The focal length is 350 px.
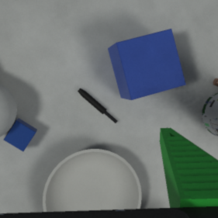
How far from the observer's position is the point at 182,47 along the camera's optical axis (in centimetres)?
40.1

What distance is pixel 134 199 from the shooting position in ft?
1.268

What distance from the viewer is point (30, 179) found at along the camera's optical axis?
1.268 ft

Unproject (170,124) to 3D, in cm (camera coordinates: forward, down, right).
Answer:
(40.6, 1.8, 7.1)

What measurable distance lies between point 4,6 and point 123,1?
0.426 ft

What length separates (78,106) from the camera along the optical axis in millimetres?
388

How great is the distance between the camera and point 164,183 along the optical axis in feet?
1.344

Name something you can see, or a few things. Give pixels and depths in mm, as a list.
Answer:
- block (147,65): 338 mm
- bowl (92,183): 393 mm
- plug (95,104): 384 mm

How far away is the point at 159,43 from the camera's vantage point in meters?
0.338

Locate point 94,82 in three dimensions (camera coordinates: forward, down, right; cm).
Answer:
(38.9, -3.0, -1.6)

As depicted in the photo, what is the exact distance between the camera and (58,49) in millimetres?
381

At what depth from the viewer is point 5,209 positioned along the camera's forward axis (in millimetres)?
385
